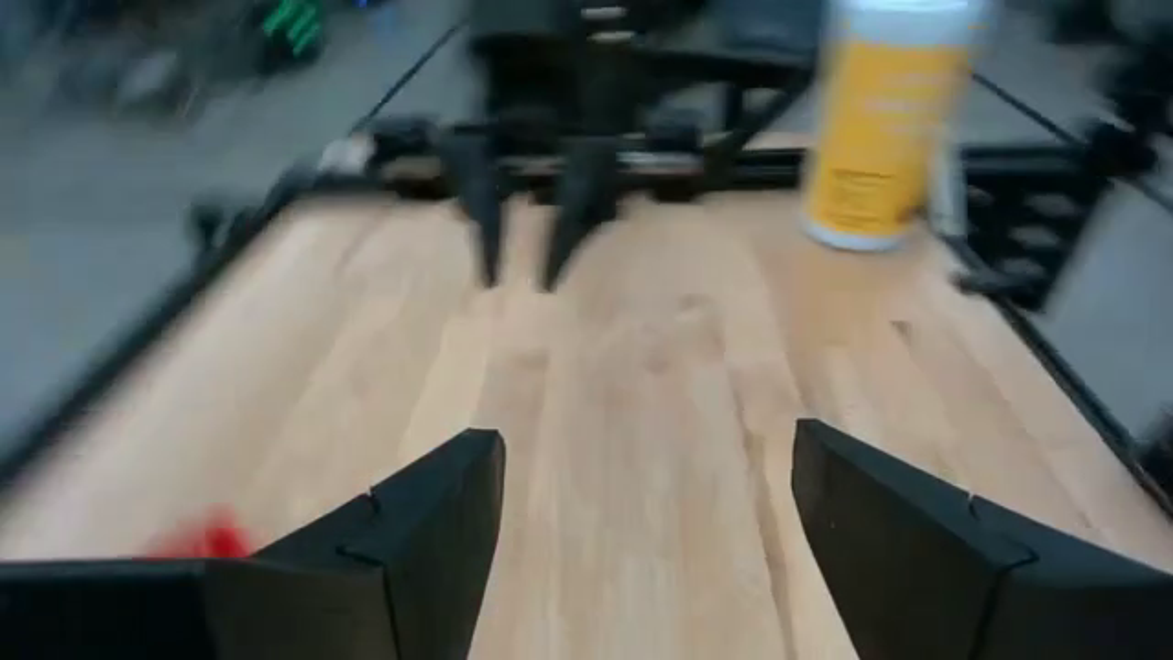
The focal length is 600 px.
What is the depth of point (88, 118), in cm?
368.6
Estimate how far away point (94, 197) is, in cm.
278.8
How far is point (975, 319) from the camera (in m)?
0.482
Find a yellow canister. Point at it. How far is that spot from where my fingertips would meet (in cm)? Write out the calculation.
Where the fingertips would meet: at (646, 439), depth ≈ 11.0 cm
Yellow canister: at (893, 72), depth ≈ 46.4 cm
Ahead = object depth - fingertip depth = 46.4 - 11.0 = 35.4 cm
Right of the fingertips ≈ 22.8 cm
Down from the fingertips ≈ -22.7 cm
Distance = sqrt(ahead^2 + right^2 + down^2) = sqrt(35.4^2 + 22.8^2 + (-22.7)^2) = 47.8 cm
